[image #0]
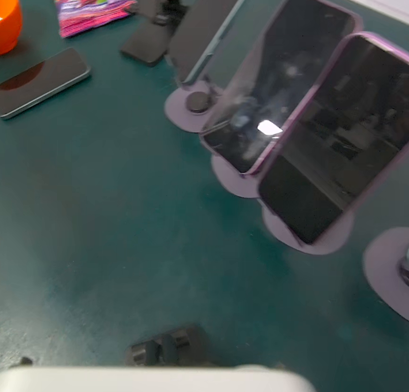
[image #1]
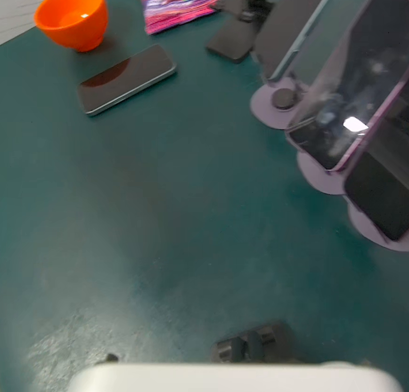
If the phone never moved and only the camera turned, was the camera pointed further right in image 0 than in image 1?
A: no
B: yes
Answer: B
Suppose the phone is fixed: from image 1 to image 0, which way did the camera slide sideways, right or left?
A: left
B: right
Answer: B
